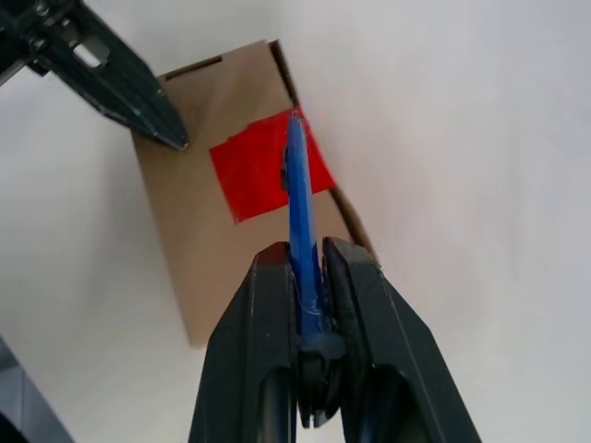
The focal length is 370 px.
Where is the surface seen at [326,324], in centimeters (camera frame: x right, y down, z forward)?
(0.7, 2.0, 6.9)

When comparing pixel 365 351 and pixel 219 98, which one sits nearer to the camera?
pixel 365 351

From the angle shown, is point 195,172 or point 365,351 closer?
point 365,351

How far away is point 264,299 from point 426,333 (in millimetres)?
29

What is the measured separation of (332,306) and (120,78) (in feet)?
0.431

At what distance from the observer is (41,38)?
141 mm

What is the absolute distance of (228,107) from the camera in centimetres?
16.4

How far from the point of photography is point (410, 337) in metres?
0.062

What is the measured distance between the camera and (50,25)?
0.142m

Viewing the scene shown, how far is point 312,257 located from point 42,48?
0.467 feet

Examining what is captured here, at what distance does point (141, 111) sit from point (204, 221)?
52mm

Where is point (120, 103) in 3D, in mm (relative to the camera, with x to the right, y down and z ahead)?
(-68, -47, 146)

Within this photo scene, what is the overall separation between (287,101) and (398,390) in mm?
133

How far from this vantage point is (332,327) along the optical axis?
0.069m

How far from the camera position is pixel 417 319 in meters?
0.065

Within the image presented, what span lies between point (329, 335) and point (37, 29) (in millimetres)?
158

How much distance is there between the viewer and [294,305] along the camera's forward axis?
0.066 meters

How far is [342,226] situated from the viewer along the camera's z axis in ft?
0.467

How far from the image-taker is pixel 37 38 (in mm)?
140

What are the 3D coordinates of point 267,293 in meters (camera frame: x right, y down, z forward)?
(-0.004, 0.013, 0.068)
